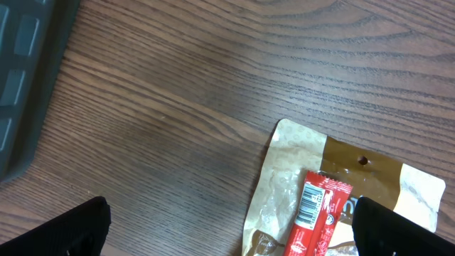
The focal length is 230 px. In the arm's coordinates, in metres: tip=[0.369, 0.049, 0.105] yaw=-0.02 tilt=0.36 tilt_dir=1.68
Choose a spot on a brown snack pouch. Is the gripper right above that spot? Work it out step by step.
Brown snack pouch: at (303, 151)
Spot straight below the gripper: (233, 154)
Error right in the picture ≈ 0.059 m
Error up in the picture ≈ 0.005 m
Picture right, in the arm's axes = (cos(yaw), sin(yaw)) = (cos(-0.02), sin(-0.02)) = (1.000, -0.020)
Picture up, in the arm's axes = (-sin(yaw), cos(yaw)) = (0.020, 1.000)
Move = error right · picture right + error up · picture up = 0.059 · (1.000, -0.020) + 0.005 · (0.020, 1.000) = (0.059, 0.004) m
Target = tip + move = (0.369, 0.049) + (0.059, 0.004) = (0.428, 0.053) m
Distance to move = √(0.059² + 0.004²) = 0.059 m
Lined up (within 0.02 m)? 0.059 ≥ 0.02, so no
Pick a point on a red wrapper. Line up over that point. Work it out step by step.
Red wrapper: at (325, 192)
Spot straight below the gripper: (233, 154)
Error right in the picture ≈ 0.070 m
Error up in the picture ≈ -0.021 m
Picture right, in the arm's axes = (cos(yaw), sin(yaw)) = (cos(-0.02), sin(-0.02)) = (1.000, -0.020)
Picture up, in the arm's axes = (-sin(yaw), cos(yaw)) = (0.020, 1.000)
Move = error right · picture right + error up · picture up = 0.070 · (1.000, -0.020) + (-0.021) · (0.020, 1.000) = (0.070, -0.022) m
Target = tip + move = (0.369, 0.049) + (0.070, -0.022) = (0.439, 0.027) m
Distance to move = √(0.070² + (-0.022)²) = 0.073 m
Already lined up (within 0.02 m)? 0.073 ≥ 0.02, so no
